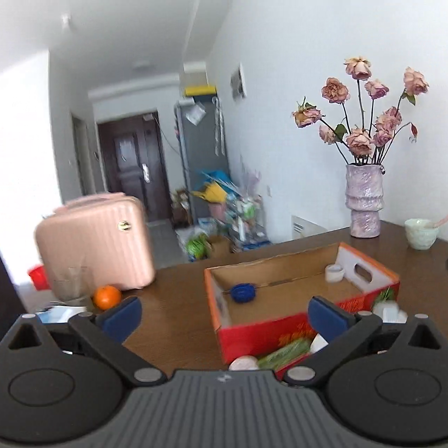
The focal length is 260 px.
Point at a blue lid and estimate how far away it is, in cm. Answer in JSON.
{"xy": [242, 293], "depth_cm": 53.7}
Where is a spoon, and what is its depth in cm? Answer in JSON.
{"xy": [446, 219], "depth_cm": 55.2}
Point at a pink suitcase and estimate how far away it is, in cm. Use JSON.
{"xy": [98, 242], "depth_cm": 57.8}
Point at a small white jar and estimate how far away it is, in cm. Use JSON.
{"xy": [334, 272], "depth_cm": 54.9}
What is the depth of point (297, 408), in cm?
4.7
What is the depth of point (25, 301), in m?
0.633
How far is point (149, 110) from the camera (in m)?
4.283
